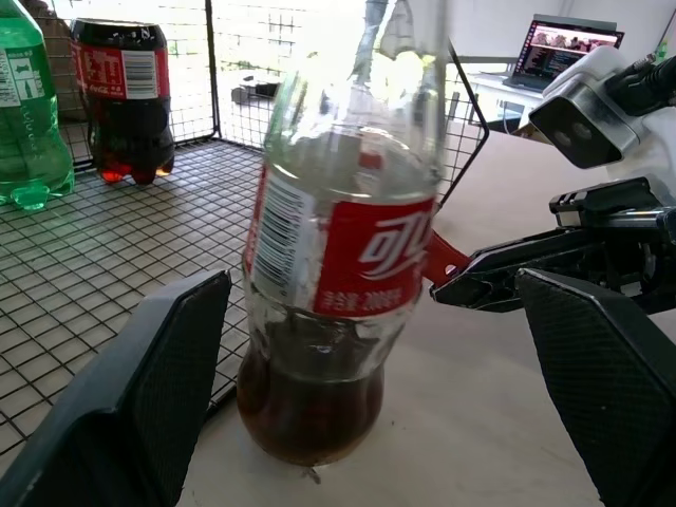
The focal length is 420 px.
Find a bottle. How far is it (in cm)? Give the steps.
Location: (36, 163)
Endpoints: (36, 25), (36, 208)
Span in the image = 208 - 25 = 183 px
Physical span ≈ 11.6 cm
Distance from the camera = focal length * physical span / span in the image = 420 * 11.6 / 183 = 26.6 cm
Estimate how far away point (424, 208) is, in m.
0.118
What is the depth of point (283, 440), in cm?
15.3
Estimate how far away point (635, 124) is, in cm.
18.4
